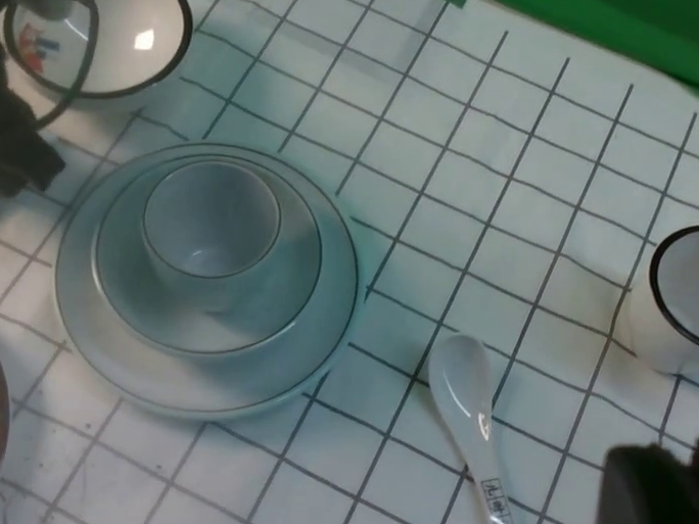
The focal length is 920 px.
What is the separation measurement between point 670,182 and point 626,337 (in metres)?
0.12

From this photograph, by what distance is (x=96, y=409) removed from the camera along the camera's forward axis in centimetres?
52.2

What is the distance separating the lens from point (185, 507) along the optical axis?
1.652 ft

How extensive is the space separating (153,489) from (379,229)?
0.693 ft

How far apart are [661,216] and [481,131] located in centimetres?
13.1

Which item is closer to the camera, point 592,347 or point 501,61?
point 592,347

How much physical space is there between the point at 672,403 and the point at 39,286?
0.39 m

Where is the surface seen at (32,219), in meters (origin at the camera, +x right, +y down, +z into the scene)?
(-0.196, -0.026, 0.572)

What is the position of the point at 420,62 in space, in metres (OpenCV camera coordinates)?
(0.050, -0.140, 0.654)

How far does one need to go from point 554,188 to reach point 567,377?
5.22 inches

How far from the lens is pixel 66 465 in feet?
1.66

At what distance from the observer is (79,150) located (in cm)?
59.7

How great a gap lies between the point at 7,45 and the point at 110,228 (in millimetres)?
152

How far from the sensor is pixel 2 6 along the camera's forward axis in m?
0.48

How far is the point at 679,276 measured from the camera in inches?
21.06

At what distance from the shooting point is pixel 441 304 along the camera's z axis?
57.2 cm

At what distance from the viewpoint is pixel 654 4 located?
2.082ft

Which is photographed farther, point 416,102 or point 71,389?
point 416,102

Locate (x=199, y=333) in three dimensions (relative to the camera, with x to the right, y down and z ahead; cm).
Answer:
(-8.2, 3.9, 50.8)

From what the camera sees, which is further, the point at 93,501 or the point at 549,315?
the point at 549,315

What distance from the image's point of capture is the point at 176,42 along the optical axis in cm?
58.7
